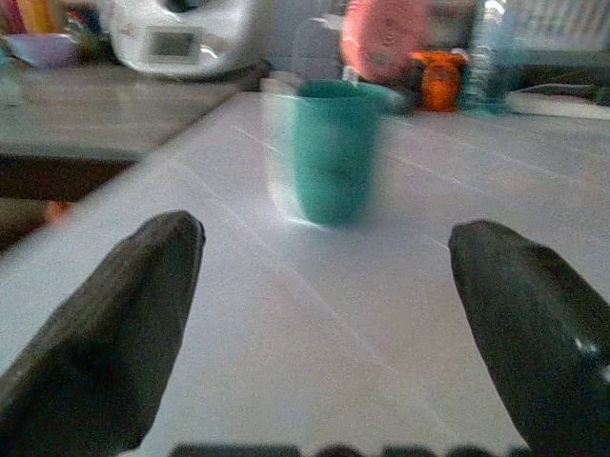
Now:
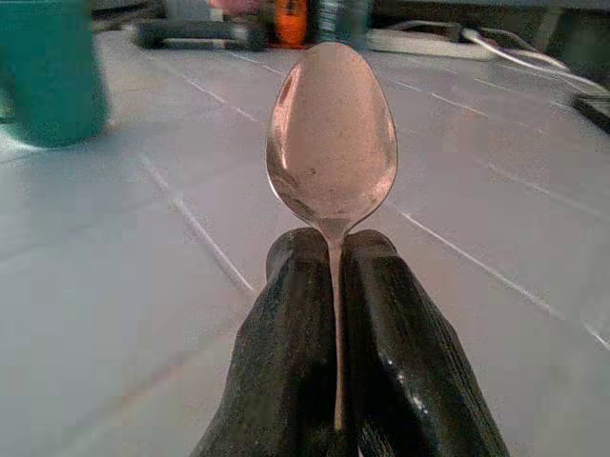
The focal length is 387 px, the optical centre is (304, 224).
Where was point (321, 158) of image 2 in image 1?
out of view
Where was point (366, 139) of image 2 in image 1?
out of view
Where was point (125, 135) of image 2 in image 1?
[381, 208]
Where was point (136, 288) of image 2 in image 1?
hidden
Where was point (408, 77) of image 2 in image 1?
[579, 143]
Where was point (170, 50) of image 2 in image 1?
hidden
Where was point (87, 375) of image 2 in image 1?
out of view
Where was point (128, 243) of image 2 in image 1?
hidden
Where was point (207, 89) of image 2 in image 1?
[405, 157]
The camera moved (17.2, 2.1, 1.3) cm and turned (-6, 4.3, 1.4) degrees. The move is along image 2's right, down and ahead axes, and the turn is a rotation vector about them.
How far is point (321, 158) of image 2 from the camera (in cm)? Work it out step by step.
In image 1: out of view, so can't triangulate
Depth ≈ 12.0 cm
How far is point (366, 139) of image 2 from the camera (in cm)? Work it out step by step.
In image 1: out of view, so can't triangulate
Depth ≈ 12.2 cm
